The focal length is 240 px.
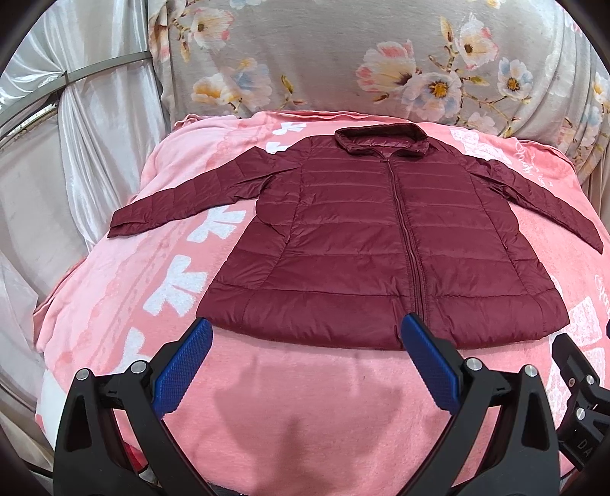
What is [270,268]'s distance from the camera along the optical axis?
0.978ft

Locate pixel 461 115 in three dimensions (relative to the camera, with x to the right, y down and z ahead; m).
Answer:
(0.537, -0.451, 0.575)

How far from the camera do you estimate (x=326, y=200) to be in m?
0.39

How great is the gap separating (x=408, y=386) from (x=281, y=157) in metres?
0.52

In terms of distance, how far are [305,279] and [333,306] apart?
5.2cm

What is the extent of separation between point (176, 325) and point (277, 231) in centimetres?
20.0

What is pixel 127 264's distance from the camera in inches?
14.01

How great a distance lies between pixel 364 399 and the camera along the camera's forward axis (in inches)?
7.27

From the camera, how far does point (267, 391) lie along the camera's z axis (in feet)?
0.66

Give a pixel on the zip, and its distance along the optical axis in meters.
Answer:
(408, 244), 0.286 meters

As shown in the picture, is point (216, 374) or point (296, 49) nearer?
point (216, 374)

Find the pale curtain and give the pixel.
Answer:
(95, 153)

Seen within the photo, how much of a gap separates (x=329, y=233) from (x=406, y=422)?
0.839ft

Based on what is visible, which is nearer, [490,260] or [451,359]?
[451,359]

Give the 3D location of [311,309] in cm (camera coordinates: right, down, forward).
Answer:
(0.7, 6.4, 23.5)

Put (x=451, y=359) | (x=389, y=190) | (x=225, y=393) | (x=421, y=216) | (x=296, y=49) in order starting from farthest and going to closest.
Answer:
(x=296, y=49) > (x=389, y=190) > (x=421, y=216) > (x=225, y=393) > (x=451, y=359)

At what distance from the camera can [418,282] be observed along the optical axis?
237 mm

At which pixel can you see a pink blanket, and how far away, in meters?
(297, 385), 0.203 meters

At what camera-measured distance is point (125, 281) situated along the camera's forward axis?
327 mm

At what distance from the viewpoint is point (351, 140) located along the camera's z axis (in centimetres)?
55.7

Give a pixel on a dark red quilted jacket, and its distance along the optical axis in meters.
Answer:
[366,244], 0.296 meters
